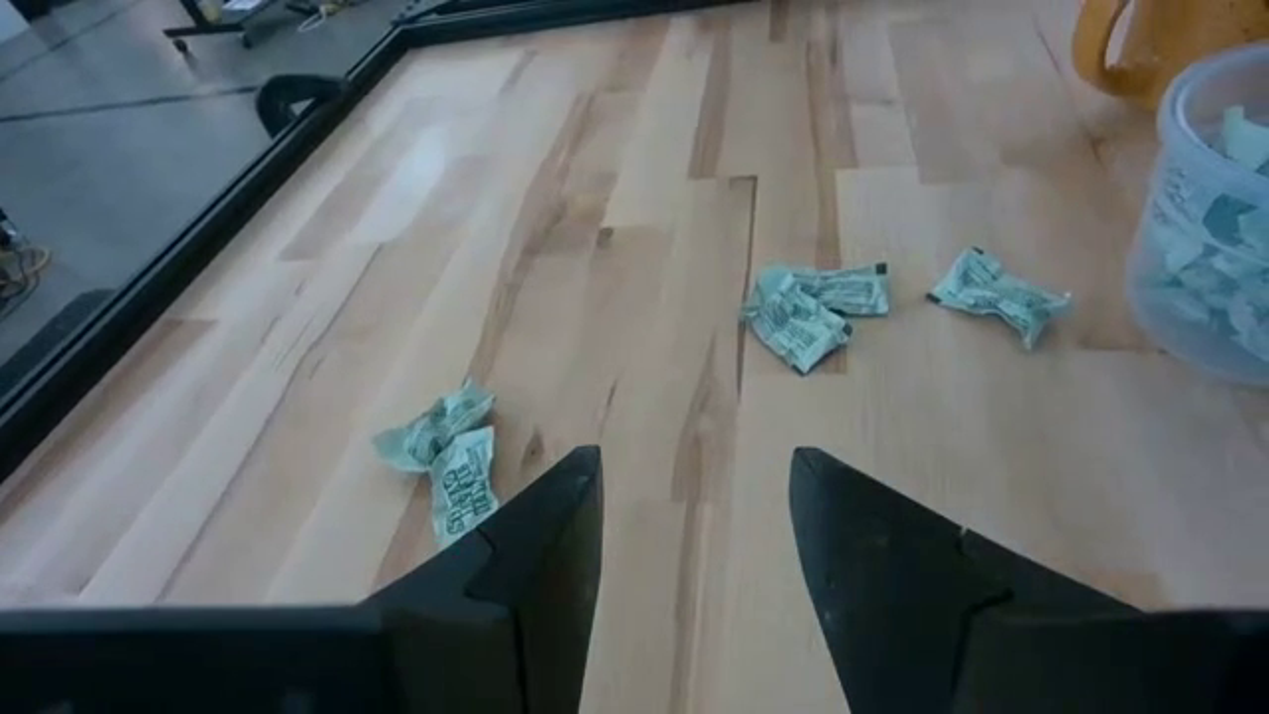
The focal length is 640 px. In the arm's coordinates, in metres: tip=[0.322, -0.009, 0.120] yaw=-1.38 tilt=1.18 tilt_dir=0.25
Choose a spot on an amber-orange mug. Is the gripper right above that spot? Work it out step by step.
Amber-orange mug: pixel (1141, 42)
Where the gripper would land: below the image
Error right in the image ≈ 0.247 m
Error up in the image ≈ 0.292 m
Image right, in the arm's axes = (cos(yaw), sin(yaw)) = (cos(-1.38), sin(-1.38)) = (0.190, -0.982)
Image up, in the arm's axes = (-sin(yaw), cos(yaw)) = (0.982, 0.190)
Move = error right * image right + error up * image up = 0.247 * (0.190, -0.982) + 0.292 * (0.982, 0.190) = (0.334, -0.187) m
Goal = tip + move = (0.322, -0.009) + (0.334, -0.187) = (0.656, -0.196) m
Distance to move = sqrt(0.334^2 + (-0.187)^2) = 0.383 m
Lined up (within 0.02 m)? 0.383 >= 0.02, so no
